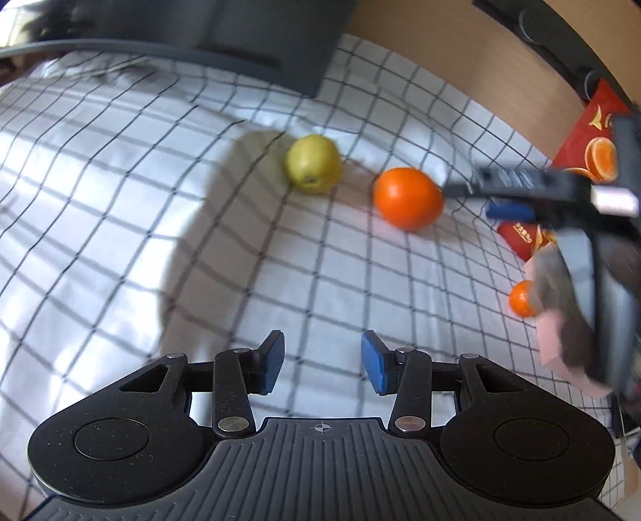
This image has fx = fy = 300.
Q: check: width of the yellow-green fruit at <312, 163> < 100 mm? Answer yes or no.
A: Yes.
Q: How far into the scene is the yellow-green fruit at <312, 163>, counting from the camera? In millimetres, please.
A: 282 mm.
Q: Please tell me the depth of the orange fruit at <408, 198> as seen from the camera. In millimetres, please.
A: 294 mm.
